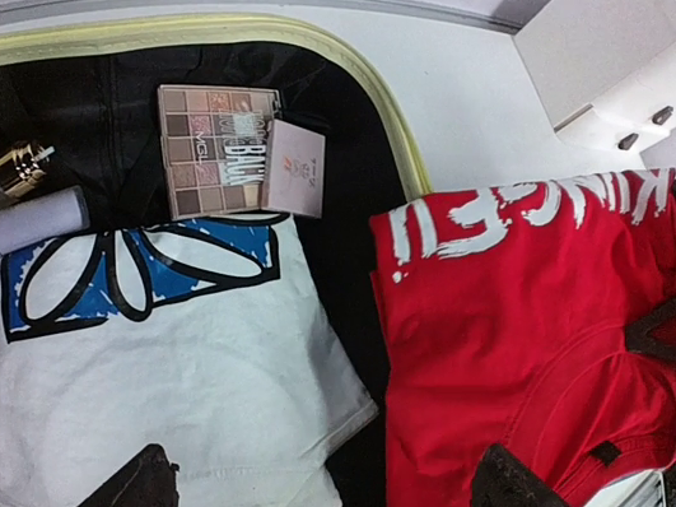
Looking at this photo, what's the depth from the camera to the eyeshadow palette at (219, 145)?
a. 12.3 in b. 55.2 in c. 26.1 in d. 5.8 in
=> a.
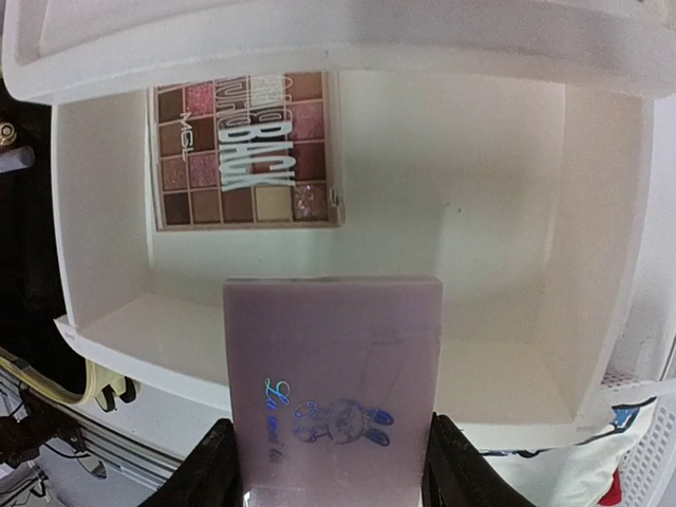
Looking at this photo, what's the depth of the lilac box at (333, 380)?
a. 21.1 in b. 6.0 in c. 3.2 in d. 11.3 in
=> c.
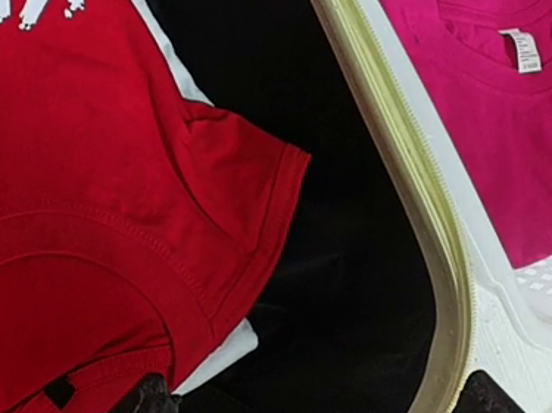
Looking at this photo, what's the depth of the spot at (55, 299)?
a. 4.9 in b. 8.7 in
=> b.
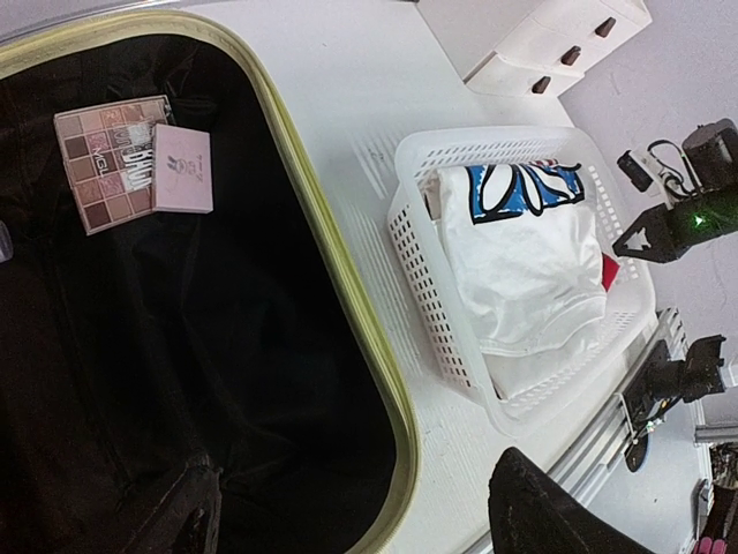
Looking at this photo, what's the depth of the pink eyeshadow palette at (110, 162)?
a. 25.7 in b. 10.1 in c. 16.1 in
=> b.
